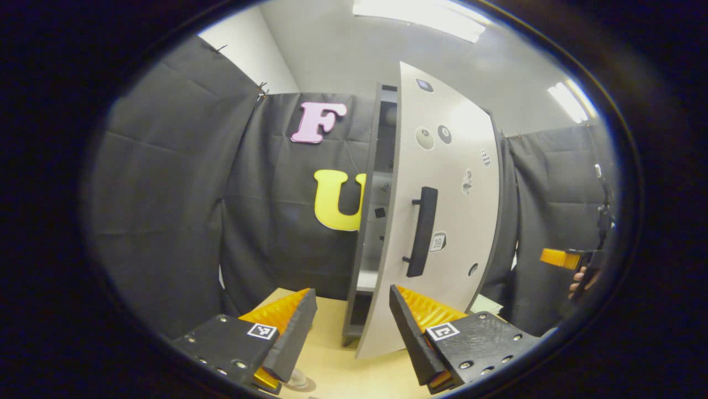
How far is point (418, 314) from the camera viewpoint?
8.8cm

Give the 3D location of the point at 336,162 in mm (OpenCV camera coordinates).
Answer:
(-85, -239, 863)

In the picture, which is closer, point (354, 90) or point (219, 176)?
point (219, 176)

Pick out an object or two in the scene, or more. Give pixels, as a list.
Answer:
- black handle [422,231]

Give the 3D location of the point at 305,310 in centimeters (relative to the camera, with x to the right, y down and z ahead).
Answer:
(-3.6, 9.0, 10.7)

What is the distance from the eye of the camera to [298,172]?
2.746ft

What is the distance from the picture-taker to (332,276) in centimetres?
80.3

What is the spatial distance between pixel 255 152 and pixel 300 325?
978 millimetres

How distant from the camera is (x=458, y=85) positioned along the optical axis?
3.659 ft

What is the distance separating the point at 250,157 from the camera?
812 mm

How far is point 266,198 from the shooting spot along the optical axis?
0.806m

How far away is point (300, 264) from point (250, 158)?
68.5cm

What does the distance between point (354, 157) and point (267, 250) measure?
0.693 m

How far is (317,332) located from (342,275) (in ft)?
1.196

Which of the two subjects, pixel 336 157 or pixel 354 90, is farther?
pixel 354 90

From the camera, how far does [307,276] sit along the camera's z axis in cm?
78.9

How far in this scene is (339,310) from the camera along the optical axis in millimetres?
690
